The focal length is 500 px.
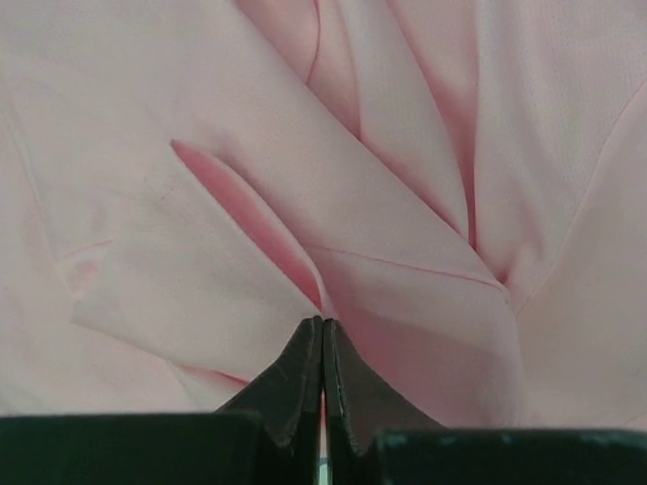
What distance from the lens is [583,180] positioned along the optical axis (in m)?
0.165

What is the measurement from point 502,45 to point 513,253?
6.7 cm

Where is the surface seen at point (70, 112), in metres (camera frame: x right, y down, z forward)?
(-0.098, -0.050, 0.197)

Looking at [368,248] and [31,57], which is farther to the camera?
[31,57]

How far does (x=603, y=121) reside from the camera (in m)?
0.163

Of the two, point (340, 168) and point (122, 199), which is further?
point (122, 199)

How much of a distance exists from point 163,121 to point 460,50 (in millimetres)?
106

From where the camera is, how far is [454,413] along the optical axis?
16.8 centimetres

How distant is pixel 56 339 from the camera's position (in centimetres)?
21.5

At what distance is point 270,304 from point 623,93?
133mm

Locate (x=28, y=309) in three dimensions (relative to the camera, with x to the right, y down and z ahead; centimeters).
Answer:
(-13.0, 3.0, 21.9)

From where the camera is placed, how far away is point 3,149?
0.214 meters

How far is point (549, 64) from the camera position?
0.531 ft

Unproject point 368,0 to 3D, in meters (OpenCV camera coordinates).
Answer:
(0.014, -0.075, 0.160)

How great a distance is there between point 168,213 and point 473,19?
0.121 meters

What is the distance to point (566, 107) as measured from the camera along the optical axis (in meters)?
0.162

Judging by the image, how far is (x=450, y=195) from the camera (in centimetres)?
16.6

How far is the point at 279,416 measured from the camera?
3.00 inches

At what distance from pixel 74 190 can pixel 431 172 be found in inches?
5.41

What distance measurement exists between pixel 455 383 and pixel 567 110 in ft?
0.318
